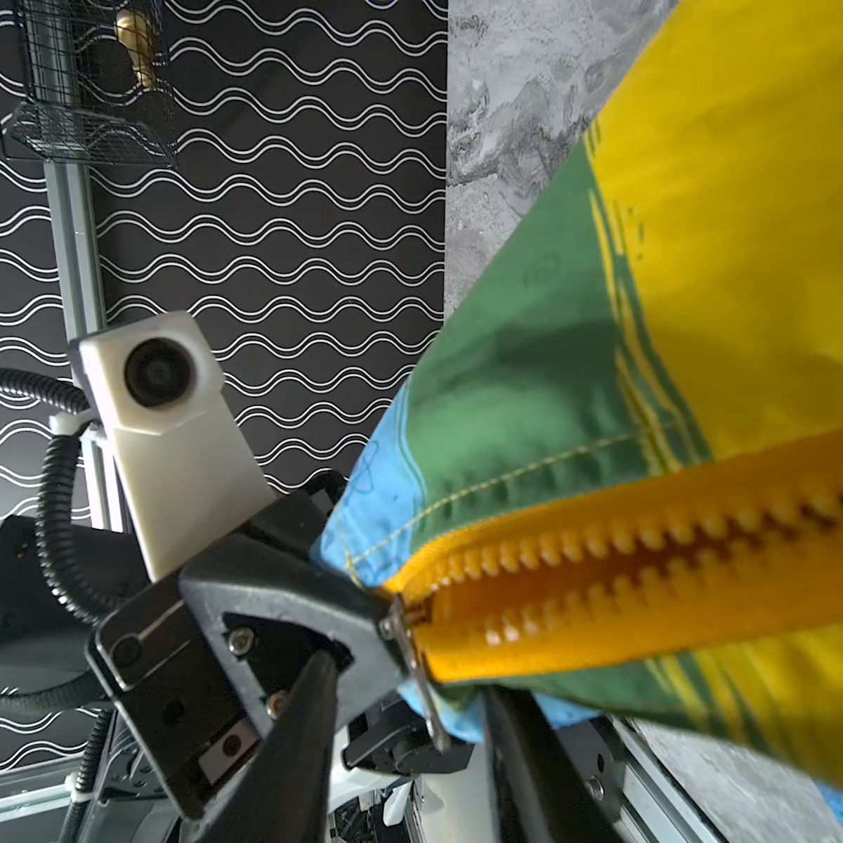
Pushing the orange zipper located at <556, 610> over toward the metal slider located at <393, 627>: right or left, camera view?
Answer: left
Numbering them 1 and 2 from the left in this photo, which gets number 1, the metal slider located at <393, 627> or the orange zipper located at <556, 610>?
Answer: the metal slider
